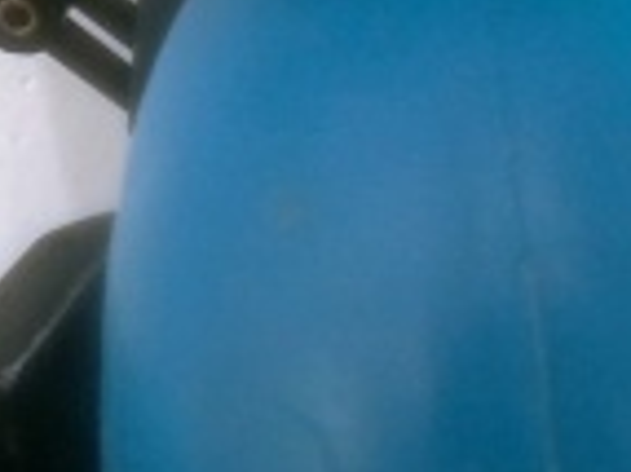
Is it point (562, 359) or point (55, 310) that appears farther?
point (55, 310)

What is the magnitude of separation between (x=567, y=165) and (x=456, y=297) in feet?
0.038

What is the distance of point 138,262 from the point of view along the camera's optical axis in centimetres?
7.0

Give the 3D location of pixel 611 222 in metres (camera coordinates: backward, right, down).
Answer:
(-0.061, 0.019, -0.001)

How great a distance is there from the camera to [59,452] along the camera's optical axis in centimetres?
8.3

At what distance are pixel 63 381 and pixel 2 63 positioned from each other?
0.198m

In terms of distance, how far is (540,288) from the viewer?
6.0cm

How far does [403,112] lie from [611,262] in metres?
0.017

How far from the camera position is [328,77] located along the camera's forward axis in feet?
0.216

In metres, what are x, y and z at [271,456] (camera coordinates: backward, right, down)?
(-0.060, -0.003, 0.014)

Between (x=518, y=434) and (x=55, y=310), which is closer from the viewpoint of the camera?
(x=518, y=434)

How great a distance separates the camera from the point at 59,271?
3.65 inches

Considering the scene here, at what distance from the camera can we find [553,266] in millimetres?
60

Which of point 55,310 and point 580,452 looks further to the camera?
point 55,310

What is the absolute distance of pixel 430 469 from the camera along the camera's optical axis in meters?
0.058

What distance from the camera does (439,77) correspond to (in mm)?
64

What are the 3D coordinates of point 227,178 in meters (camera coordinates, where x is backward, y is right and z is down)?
(-0.066, -0.006, -0.004)

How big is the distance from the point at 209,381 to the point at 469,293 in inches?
0.70

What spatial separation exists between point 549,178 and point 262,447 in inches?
0.99

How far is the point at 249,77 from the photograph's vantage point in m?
0.068
